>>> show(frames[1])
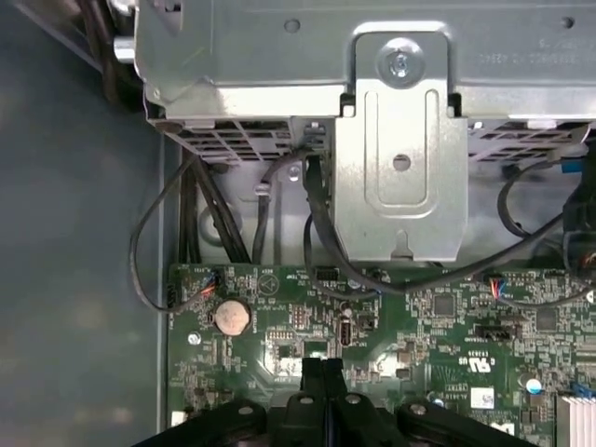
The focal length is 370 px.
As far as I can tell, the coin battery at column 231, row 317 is 0.213 m from the camera.
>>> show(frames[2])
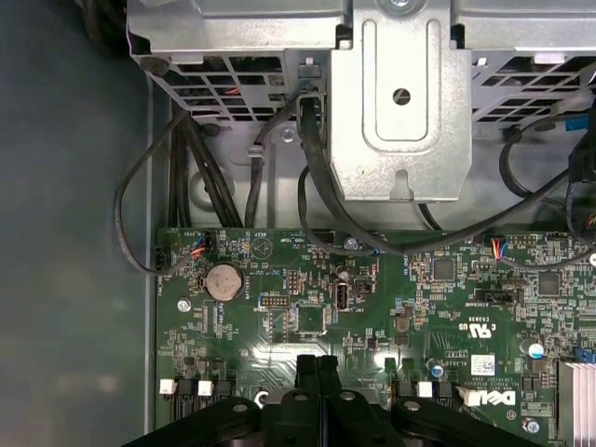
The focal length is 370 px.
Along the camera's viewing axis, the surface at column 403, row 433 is 0.104 m out.
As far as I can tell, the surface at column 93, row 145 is 0.153 m from the camera.
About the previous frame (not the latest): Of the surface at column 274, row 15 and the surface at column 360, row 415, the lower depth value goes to the surface at column 360, row 415.
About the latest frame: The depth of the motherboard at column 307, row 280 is 0.208 m.
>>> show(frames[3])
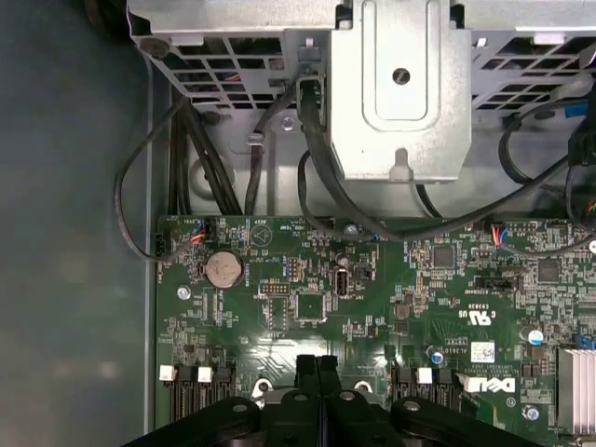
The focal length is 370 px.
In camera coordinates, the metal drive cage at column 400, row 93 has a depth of 0.126 m.
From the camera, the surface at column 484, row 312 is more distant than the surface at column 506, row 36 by 0.072 m.
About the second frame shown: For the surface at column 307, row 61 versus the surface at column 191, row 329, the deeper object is the surface at column 191, row 329.
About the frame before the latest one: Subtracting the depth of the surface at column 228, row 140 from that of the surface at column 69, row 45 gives -0.092 m.
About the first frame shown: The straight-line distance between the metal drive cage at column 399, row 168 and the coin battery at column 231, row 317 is 0.130 m.
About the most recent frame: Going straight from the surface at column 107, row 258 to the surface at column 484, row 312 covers 0.197 m.
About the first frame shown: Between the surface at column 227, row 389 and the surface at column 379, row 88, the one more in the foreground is the surface at column 379, row 88.
